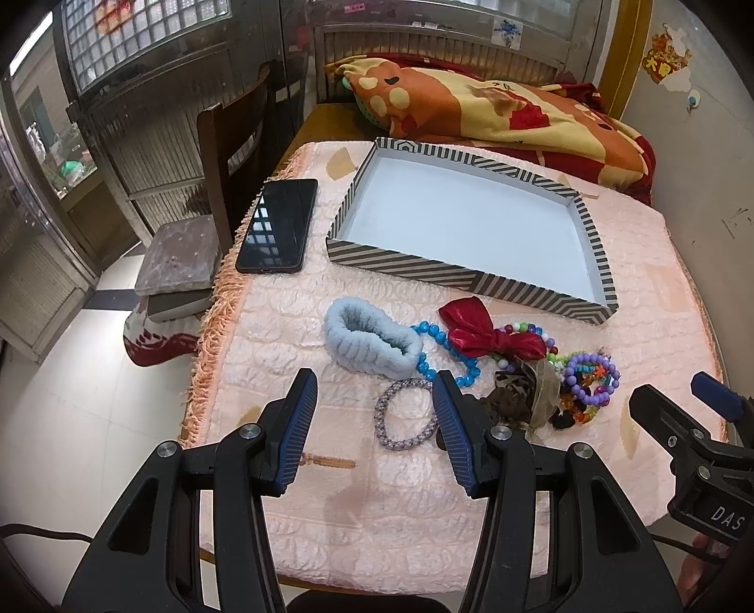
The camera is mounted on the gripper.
approx. length of the fluffy blue scrunchie (centimeters)	7.4
depth at the fluffy blue scrunchie (centimeters)	21.1
farther from viewpoint the pink cover located at (x=383, y=520) vs the black phone	black phone
the fluffy blue scrunchie width, estimated (centimeters)	5.1
